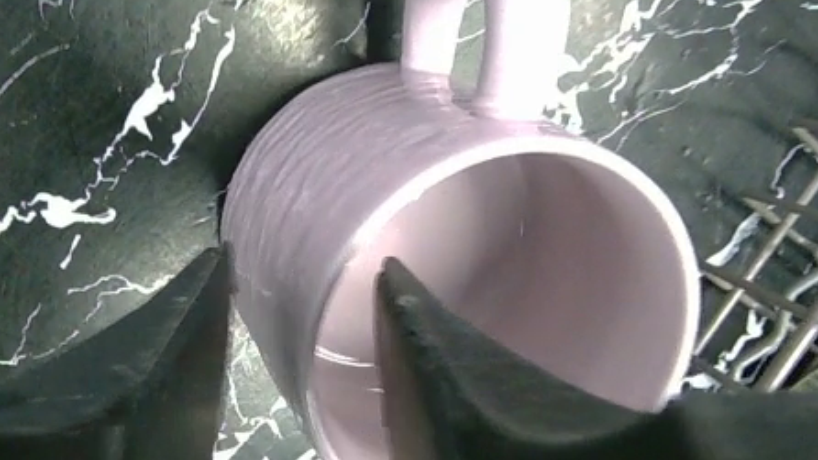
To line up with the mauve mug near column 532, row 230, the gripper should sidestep right.
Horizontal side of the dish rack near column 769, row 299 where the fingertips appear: left
